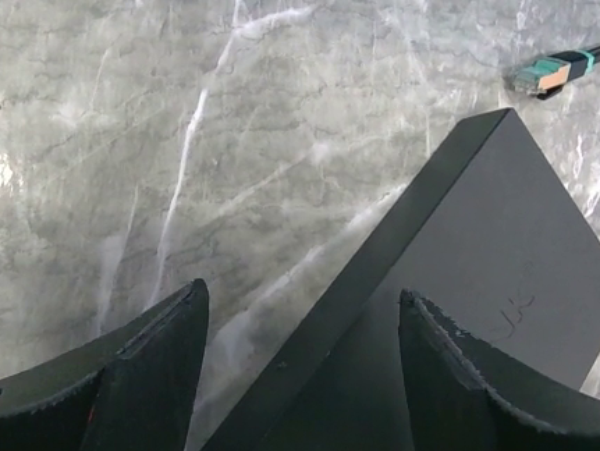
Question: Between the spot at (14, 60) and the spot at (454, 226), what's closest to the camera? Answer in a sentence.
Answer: In the depth comparison of the spot at (14, 60) and the spot at (454, 226), the closer one is the spot at (14, 60).

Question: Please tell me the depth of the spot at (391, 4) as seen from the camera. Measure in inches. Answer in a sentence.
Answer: The picture puts the spot at (391, 4) at a depth of 7.7 in.

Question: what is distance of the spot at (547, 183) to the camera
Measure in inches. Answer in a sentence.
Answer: Looking through the camera, the spot at (547, 183) is about 7.6 in away.

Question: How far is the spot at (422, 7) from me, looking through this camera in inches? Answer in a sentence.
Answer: The spot at (422, 7) lies at roughly 7.9 in from the camera.

